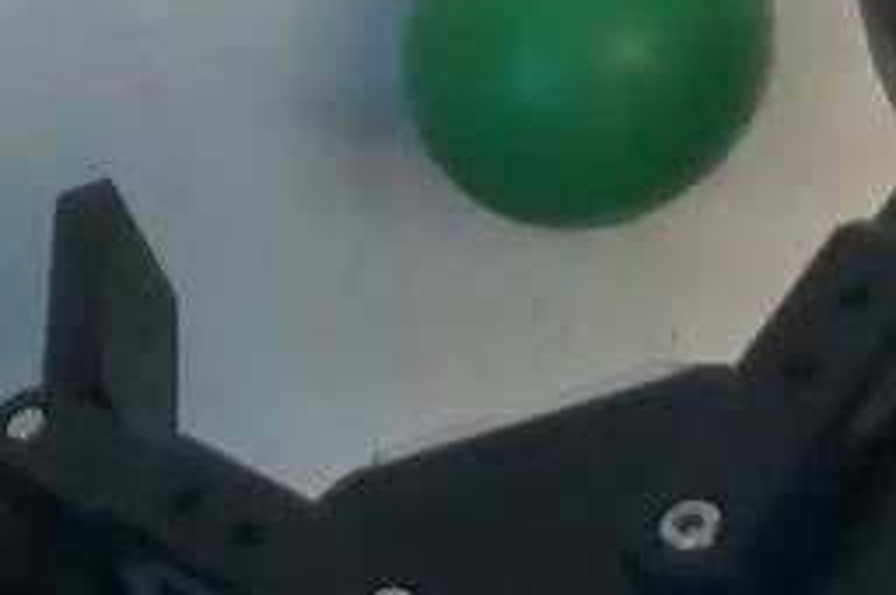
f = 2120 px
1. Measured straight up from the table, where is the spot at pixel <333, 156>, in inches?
0.0 inches
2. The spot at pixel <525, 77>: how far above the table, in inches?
1.5 inches
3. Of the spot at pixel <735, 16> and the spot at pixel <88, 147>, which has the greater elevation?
The spot at pixel <735, 16>
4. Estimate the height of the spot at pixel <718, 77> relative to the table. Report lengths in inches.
1.5 inches
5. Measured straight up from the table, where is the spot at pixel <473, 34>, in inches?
1.3 inches
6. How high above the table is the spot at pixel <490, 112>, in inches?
1.5 inches
